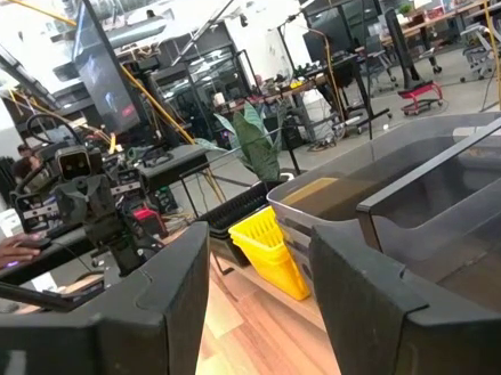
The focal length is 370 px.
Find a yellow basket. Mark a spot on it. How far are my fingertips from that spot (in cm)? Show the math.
Where the fingertips would meet: at (265, 235), depth ~ 10.9 cm
Yellow basket: at (266, 251), depth ~ 38.1 cm
Ahead = object depth - fingertip depth = 38.1 - 10.9 = 27.2 cm
Right of the fingertips ~ 2.8 cm
Down from the fingertips ~ 6.3 cm
Total distance = sqrt(ahead**2 + right**2 + down**2) = sqrt(27.2**2 + 2.8**2 + 6.3**2) = 28.1 cm
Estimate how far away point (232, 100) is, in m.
5.220
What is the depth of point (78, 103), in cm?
486.6
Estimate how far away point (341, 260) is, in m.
0.082
